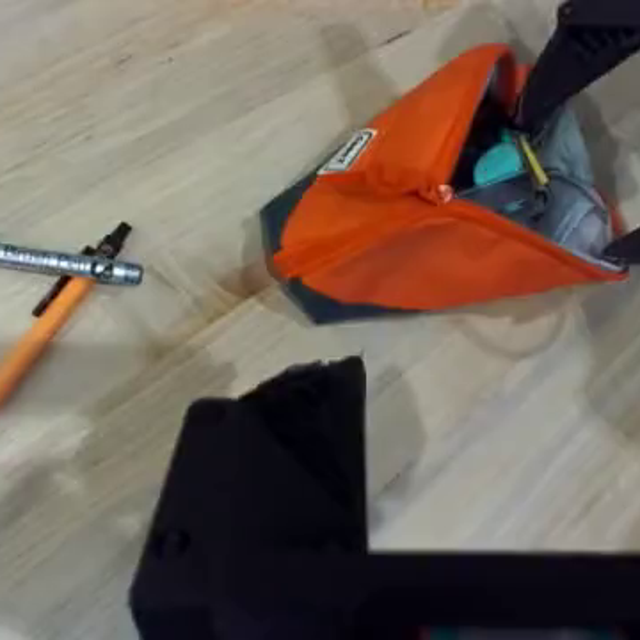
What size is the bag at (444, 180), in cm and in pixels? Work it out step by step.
Real span ~ 21.6 cm
Edge pixels: (263, 210), (587, 157)
Apparent span = sqrt((587 - 263)**2 + (210 - 157)**2) = 328 px
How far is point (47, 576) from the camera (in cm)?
31.0
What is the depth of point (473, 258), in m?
0.353
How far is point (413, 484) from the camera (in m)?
0.398
